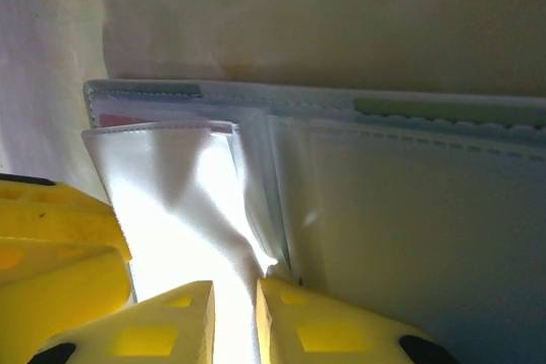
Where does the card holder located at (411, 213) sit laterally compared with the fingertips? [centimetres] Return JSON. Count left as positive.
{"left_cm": -3}
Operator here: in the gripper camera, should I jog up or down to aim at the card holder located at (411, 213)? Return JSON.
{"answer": "up"}
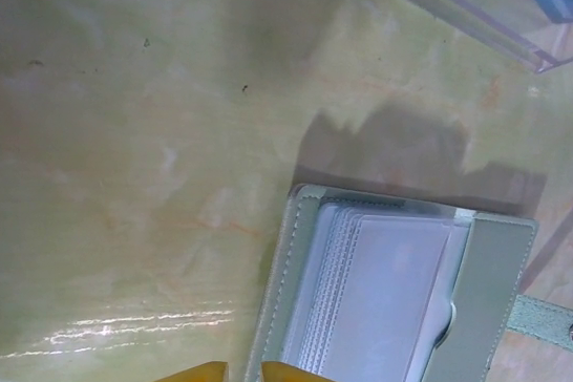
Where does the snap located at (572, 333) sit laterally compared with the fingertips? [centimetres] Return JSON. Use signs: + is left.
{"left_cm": -17}
